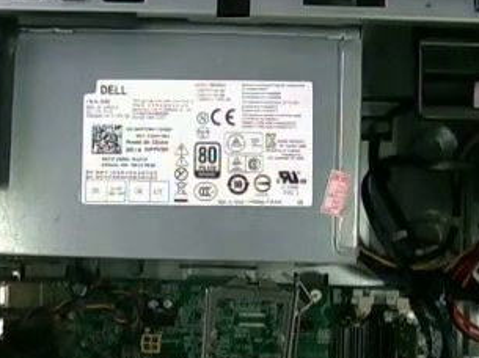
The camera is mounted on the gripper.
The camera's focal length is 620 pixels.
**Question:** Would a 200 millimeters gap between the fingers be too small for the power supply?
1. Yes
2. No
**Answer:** 2

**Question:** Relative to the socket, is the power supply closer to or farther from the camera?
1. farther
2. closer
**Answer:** 2

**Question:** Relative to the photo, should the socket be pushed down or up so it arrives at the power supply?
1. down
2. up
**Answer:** 2

